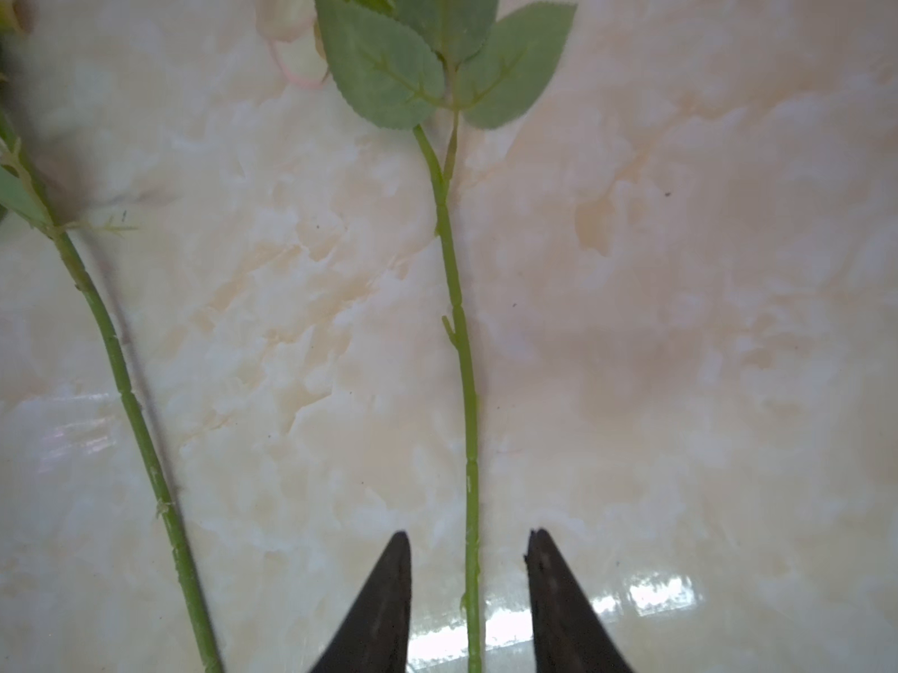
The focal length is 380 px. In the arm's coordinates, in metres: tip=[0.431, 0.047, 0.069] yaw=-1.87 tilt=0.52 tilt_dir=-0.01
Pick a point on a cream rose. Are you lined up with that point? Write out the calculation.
Cream rose: pixel (459, 348)
Where the gripper would land: (486, 477)
Gap right in the picture ≈ -0.010 m
Gap up in the picture ≈ 0.048 m
Picture right, in the arm's axes = (cos(yaw), sin(yaw)) = (cos(-1.87), sin(-1.87)) = (-0.295, -0.956)
Picture up, in the arm's axes = (-sin(yaw), cos(yaw)) = (0.956, -0.295)
Move = gap right · picture right + gap up · picture up = -0.010 · (-0.295, -0.956) + 0.048 · (0.956, -0.295) = (0.049, -0.005) m
Goal = tip + move = (0.431, 0.047) + (0.049, -0.005) = (0.480, 0.042) m
Distance to move = √(0.049² + (-0.005)²) = 0.049 m
Lined up (within 0.02 m)? 0.049 ≥ 0.02, so no
